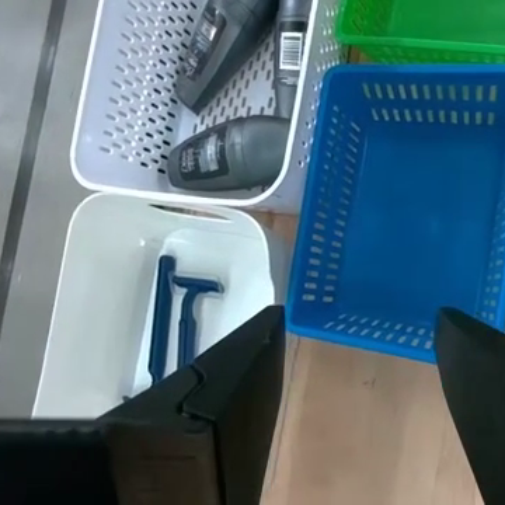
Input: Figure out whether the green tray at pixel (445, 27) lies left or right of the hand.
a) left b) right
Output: b
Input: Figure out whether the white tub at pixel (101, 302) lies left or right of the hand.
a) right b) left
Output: b
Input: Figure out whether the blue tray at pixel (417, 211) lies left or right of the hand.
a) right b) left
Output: a
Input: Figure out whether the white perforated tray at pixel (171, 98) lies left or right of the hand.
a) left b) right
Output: a
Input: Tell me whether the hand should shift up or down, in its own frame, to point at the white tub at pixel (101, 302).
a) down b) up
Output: a
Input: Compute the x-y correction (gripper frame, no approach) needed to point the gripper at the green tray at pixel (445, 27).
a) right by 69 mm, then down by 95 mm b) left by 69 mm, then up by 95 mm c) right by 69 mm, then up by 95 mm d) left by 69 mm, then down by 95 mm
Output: c
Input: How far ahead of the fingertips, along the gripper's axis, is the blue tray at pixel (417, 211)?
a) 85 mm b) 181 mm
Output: b
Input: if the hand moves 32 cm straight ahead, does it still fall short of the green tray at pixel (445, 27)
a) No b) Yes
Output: a
